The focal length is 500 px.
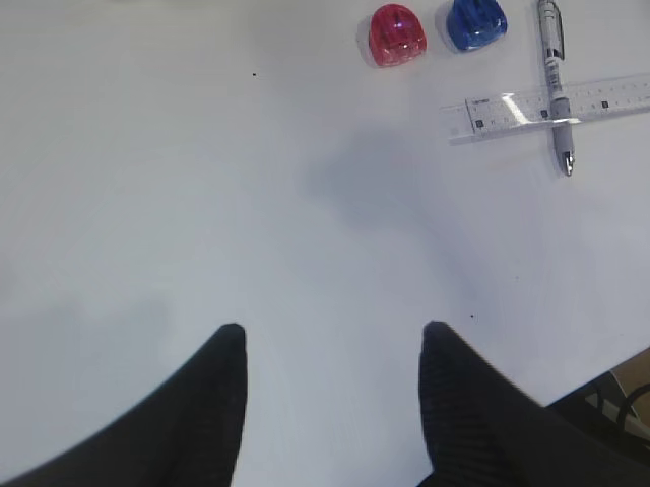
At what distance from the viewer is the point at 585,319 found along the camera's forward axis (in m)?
0.330

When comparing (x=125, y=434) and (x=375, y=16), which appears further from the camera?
(x=375, y=16)

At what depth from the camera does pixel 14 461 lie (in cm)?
29.8

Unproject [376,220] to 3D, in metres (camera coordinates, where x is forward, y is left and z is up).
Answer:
(0.340, -0.035, 0.004)

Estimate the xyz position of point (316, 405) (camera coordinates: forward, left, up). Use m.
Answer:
(0.311, 0.006, -0.111)

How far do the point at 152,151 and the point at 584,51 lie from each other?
0.323m

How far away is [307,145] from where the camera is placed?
1.149 ft

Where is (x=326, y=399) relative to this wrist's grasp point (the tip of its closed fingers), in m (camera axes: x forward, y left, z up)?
(0.192, 0.002, -0.076)

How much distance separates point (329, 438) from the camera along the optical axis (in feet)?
1.009

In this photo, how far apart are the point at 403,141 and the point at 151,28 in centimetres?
20.1

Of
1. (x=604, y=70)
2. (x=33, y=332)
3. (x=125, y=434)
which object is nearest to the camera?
(x=125, y=434)

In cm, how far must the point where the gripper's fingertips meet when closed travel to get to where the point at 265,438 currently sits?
21.3

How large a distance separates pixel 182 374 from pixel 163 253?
250mm

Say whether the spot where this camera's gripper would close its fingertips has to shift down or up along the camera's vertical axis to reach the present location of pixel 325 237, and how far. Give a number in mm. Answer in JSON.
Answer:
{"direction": "up", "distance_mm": 24}

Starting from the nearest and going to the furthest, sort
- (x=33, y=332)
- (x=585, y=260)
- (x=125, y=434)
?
1. (x=125, y=434)
2. (x=33, y=332)
3. (x=585, y=260)

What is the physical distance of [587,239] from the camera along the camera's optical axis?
1.123ft

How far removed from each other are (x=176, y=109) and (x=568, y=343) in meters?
0.307

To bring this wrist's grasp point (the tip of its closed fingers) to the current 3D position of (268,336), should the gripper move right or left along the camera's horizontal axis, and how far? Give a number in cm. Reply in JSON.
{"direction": "left", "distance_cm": 3.9}

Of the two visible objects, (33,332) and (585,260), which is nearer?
(33,332)

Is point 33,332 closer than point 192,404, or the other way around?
point 192,404

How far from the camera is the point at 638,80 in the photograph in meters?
0.370

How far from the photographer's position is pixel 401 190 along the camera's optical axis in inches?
13.59

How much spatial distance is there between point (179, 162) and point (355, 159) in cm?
12.2

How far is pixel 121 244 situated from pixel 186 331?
0.072 meters

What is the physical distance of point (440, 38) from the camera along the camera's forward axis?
1.227ft

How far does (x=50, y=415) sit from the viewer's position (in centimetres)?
30.5

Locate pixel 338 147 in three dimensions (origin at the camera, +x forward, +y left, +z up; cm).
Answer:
(35.1, -0.9, 5.6)
